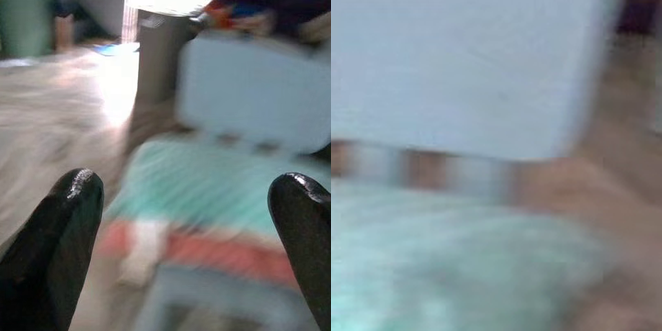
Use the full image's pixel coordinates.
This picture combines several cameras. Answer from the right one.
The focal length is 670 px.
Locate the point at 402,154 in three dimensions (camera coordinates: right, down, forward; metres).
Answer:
(-0.084, -0.009, 0.591)

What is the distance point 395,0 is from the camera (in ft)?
1.775

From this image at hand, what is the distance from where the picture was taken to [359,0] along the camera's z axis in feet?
1.792

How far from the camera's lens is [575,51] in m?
0.525

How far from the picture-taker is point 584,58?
20.67 inches

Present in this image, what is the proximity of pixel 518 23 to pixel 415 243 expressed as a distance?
0.192 meters

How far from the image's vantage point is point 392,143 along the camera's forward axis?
22.93 inches

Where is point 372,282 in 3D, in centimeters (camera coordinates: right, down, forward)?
(-7.9, 7.4, 41.6)

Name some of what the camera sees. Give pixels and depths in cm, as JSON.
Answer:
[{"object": "chair", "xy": [399, 22], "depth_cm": 54.5}]

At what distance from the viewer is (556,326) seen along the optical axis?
409mm

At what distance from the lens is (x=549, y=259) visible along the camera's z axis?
0.454 m

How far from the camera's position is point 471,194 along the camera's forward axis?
586 millimetres
